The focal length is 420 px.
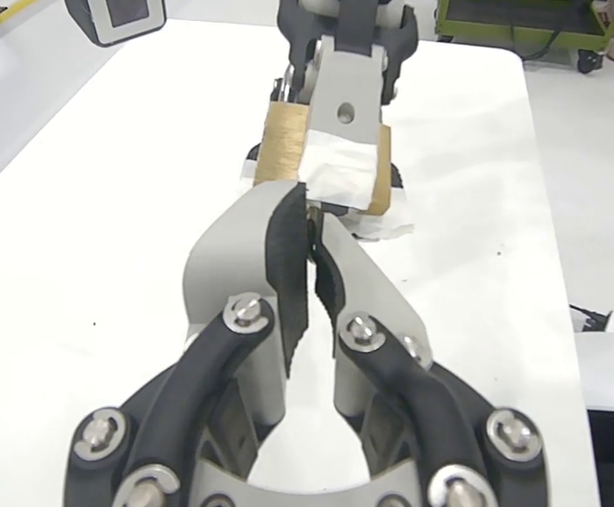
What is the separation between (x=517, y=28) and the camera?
1.502 metres

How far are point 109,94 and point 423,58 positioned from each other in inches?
17.22

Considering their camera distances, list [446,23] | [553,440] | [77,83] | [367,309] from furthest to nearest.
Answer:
[77,83] → [446,23] → [553,440] → [367,309]

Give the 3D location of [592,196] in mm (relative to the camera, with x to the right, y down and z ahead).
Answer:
(865, -169, 1217)

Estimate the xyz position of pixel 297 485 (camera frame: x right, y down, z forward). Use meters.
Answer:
(-0.006, 0.150, 0.280)

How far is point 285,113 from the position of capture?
0.442ft

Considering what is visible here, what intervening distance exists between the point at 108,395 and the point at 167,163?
0.251 meters

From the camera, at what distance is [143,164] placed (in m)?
0.465

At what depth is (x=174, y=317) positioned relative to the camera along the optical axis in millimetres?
354

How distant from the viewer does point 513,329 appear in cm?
34.0

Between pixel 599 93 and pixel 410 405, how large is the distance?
1926mm

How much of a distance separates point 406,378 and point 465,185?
0.397 metres

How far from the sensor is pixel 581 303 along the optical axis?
101.4 cm

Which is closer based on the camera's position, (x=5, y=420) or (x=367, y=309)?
(x=367, y=309)

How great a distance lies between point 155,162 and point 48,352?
22.3cm

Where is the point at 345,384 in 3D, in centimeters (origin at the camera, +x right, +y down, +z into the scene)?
(0.8, 2.7, 8.9)

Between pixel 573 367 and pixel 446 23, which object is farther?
pixel 446 23

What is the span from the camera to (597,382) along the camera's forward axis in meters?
0.568

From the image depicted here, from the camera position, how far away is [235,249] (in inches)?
3.58

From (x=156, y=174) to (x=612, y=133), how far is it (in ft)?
5.172

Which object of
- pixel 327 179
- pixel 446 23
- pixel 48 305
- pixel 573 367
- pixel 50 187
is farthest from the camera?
pixel 446 23

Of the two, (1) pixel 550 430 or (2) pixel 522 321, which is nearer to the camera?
(1) pixel 550 430

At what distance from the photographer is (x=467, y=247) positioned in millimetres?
388
